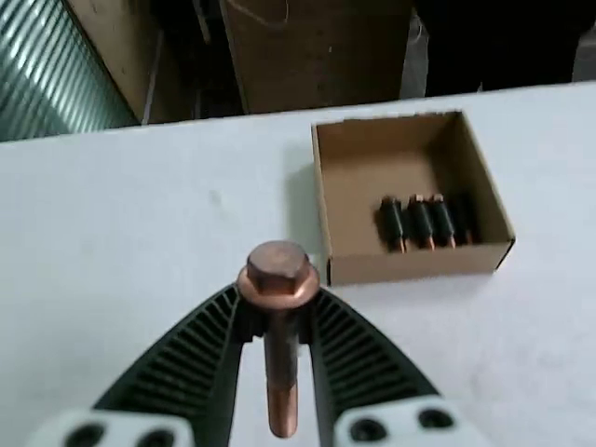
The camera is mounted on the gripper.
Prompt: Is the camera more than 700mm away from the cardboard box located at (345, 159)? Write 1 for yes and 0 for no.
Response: 0

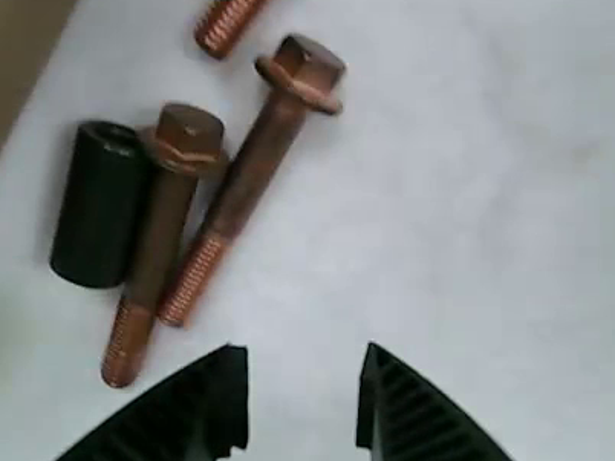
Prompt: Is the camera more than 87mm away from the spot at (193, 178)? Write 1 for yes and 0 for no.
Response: 1

